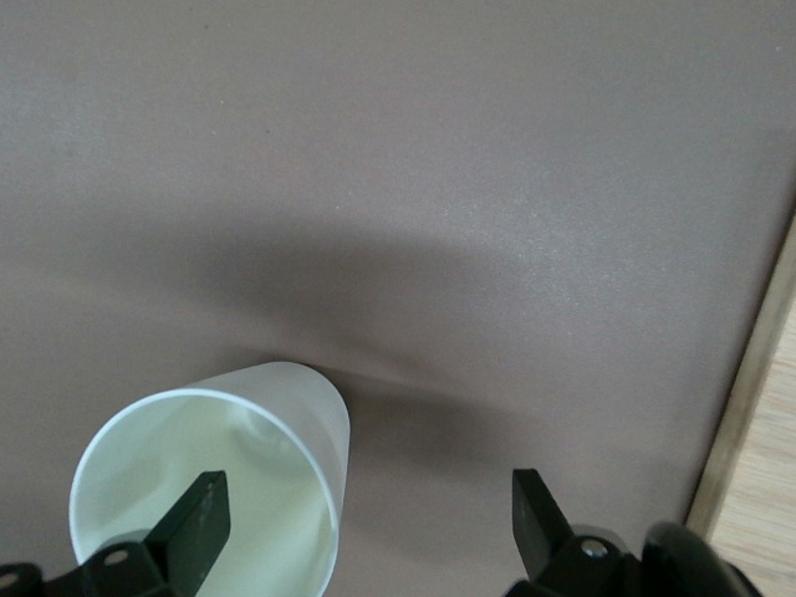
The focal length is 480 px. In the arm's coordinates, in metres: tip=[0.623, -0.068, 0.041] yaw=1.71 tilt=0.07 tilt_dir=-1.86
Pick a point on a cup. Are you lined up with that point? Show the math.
Cup: at (139, 469)
Spot straight below the gripper: (380, 431)
Offset right in the picture ≈ -0.072 m
Offset up in the picture ≈ 0.008 m (measured in the arm's xy plane; from this camera angle, the point appears below the landing spot)
Picture right, in the arm's axes = (cos(yaw), sin(yaw)) = (cos(1.71), sin(1.71)) = (-0.139, 0.990)
Picture up, in the arm's axes = (-sin(yaw), cos(yaw)) = (-0.990, -0.139)
Move = offset right × picture right + offset up × picture up = -0.072 × (-0.139, 0.990) + 0.008 × (-0.990, -0.139) = (0.002, -0.072) m
New position = tip + move = (0.623, -0.068) + (0.002, -0.072) = (0.625, -0.140) m
Length of the move = √(0.002² + (-0.072)²) = 0.072 m
Lined up (within 0.02 m)? 0.072 ≥ 0.02, so no
